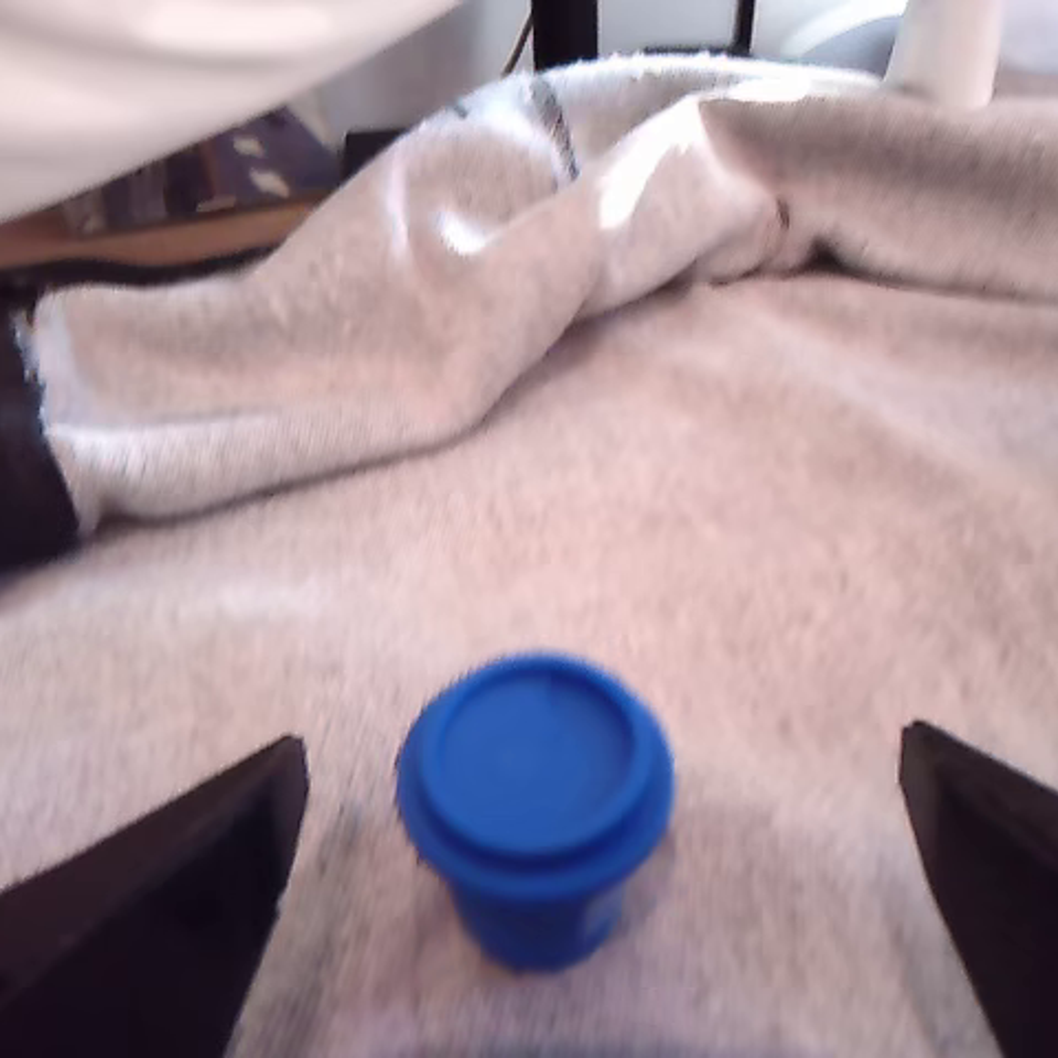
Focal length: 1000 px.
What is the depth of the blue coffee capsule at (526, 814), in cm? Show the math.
Physical size ≈ 3.4 cm
Endpoints: (436, 874), (662, 727)
Apparent size = √((662 - 436)² + (874 - 727)²) = 270 px
Distance from the camera = focal length × physical size / apparent size = 1000 × 3.4 / 270 = 12.6 cm
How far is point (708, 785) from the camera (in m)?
0.17
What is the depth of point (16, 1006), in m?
0.08
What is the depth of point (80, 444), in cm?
22.0
